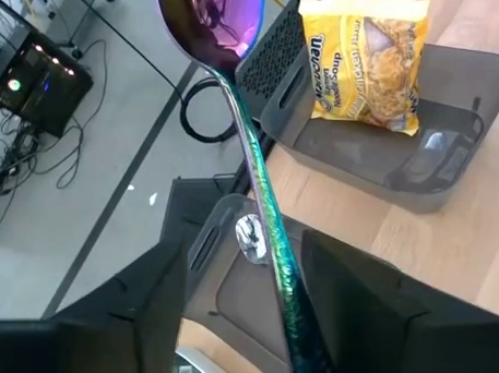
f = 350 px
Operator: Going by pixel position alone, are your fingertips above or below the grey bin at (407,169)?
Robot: Below.
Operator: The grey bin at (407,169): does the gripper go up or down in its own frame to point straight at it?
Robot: down
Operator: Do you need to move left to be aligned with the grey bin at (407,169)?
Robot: No.
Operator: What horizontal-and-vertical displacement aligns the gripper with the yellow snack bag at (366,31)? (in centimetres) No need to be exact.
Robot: right 14 and up 7
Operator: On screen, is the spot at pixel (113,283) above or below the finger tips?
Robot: Below.
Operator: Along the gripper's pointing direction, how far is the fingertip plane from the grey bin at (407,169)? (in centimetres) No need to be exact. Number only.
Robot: 26
